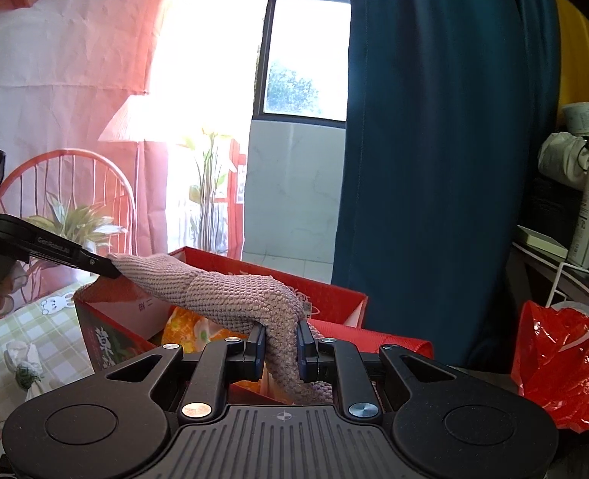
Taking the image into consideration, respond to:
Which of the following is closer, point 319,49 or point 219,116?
point 219,116

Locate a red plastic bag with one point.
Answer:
(560,360)

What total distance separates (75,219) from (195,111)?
0.46m

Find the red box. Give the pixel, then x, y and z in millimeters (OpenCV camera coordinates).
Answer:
(332, 303), at (53, 87, 383)

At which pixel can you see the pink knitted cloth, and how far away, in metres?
[233, 295], 0.142 metres

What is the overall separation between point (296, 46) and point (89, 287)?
2.15 m

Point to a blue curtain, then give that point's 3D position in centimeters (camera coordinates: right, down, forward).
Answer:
[427,185], at (18.8, -7.8, 36.6)

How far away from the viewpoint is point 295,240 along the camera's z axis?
208.8 cm

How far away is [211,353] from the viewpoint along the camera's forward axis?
0.08m

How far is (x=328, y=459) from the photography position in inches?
1.58

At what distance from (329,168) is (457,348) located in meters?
1.66

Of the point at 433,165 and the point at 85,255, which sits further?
the point at 433,165

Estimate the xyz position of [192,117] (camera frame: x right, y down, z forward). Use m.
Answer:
(-0.291, -0.363, 0.743)

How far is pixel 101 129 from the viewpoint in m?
0.49

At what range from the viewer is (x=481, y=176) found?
0.32m

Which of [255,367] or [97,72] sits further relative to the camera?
[97,72]

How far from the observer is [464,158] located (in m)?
0.33

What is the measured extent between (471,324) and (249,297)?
41.0cm

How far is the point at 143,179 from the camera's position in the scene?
2.129 ft

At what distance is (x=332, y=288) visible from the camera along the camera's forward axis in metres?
0.38

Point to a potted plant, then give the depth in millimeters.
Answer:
[78, 223], 498 millimeters

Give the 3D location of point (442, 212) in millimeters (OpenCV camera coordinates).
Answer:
(209, -41, 363)
